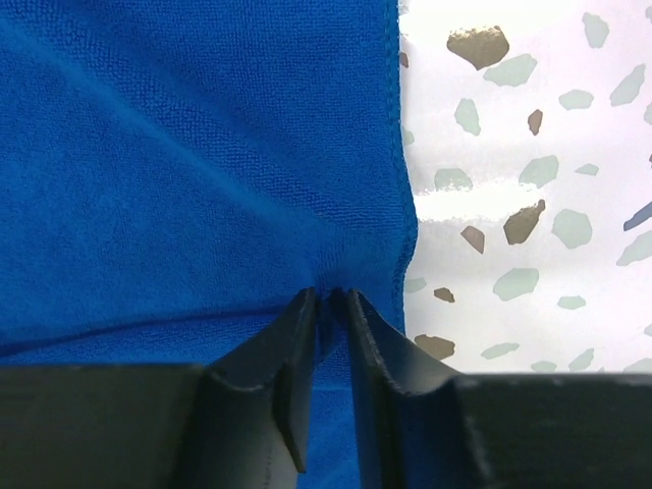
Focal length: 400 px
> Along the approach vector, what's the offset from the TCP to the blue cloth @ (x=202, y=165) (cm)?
3.6
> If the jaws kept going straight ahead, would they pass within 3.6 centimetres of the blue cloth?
no
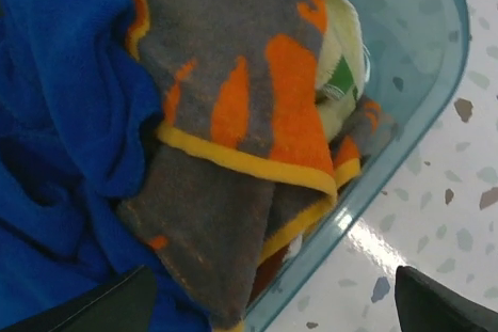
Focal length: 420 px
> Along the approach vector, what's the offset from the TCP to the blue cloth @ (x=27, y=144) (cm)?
8.7
